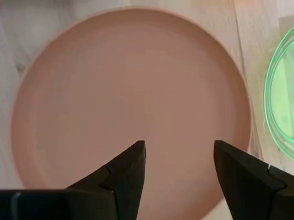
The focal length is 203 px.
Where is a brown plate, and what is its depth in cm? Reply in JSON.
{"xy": [127, 93], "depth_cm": 15.9}
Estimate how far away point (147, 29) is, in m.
0.157
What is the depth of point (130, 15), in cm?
15.2
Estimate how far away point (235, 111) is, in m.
0.190
